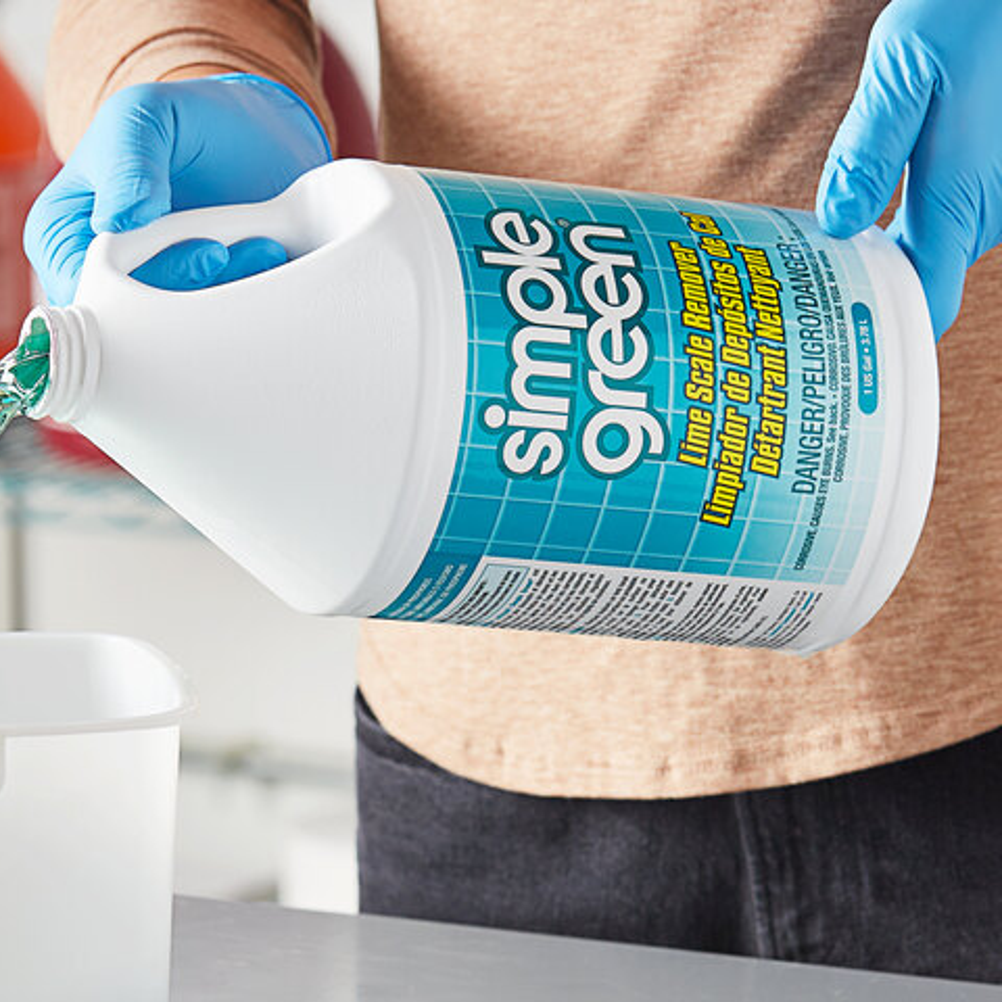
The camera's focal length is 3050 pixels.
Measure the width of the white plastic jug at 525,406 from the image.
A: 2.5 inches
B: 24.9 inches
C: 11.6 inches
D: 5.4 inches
D

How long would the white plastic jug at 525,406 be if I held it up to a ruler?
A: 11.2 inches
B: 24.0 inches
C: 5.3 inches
A

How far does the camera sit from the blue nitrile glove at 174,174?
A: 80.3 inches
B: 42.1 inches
B

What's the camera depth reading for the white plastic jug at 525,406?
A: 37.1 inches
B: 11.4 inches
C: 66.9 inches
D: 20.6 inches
A

